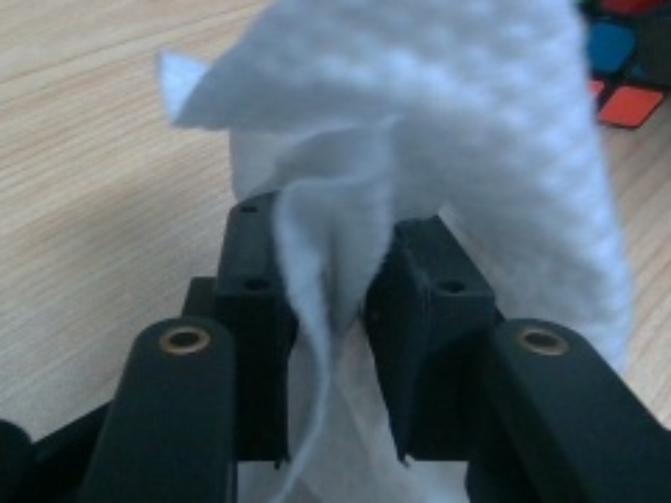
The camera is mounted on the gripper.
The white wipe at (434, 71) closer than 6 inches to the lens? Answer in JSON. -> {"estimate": true}
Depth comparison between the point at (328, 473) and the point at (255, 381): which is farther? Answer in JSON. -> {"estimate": "point at (328, 473)"}
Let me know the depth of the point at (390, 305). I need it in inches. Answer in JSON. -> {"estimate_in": 3.3}
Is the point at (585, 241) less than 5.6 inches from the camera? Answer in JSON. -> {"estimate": true}
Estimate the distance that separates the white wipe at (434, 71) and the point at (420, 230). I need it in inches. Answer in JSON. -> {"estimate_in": 1.0}
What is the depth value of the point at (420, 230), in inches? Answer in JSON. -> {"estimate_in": 3.4}
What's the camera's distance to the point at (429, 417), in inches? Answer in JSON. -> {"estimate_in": 3.1}
